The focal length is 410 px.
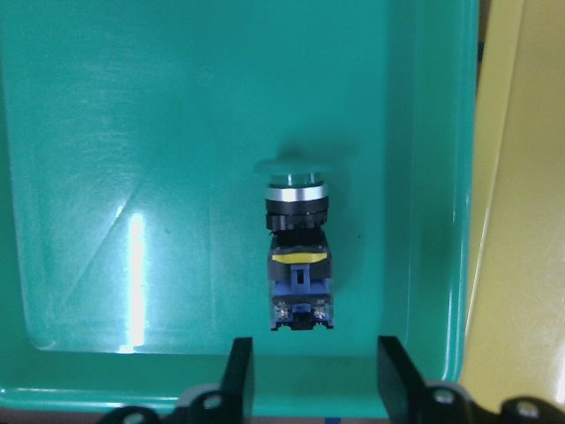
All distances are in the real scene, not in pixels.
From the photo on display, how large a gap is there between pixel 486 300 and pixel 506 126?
0.314ft

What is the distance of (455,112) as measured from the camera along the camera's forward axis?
185 mm

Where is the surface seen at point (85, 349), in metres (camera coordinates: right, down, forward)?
(-0.111, 0.077, 0.229)

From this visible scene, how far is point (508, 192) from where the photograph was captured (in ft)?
0.72

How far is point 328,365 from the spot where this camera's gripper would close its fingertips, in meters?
0.07

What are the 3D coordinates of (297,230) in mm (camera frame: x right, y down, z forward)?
(6, 8, 185)

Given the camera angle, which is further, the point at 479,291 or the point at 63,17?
the point at 479,291

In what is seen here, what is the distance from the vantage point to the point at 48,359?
225 millimetres

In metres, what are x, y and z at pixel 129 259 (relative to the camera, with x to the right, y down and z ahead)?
(-0.084, 0.025, 0.222)

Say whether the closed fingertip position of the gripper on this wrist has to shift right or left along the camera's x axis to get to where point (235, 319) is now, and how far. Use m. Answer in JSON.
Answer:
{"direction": "left", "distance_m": 0.039}

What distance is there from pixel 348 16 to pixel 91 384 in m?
0.23

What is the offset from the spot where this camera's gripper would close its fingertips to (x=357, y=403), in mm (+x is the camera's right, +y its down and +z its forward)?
(24, 37, 43)

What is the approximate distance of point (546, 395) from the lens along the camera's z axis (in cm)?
23.9

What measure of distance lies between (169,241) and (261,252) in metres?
0.05

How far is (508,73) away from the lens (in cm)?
20.0

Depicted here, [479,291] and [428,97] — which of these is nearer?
[428,97]

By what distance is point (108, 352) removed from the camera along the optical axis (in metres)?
0.23

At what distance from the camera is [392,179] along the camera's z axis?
215mm

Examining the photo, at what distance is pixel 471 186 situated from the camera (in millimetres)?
189

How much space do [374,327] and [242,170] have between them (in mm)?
112

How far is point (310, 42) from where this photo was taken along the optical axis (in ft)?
0.68

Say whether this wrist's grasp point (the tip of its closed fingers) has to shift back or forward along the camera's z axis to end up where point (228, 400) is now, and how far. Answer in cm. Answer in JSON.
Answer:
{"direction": "back", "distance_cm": 4.9}

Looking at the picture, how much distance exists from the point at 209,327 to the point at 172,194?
76 mm

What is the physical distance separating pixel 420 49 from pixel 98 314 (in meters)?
0.22
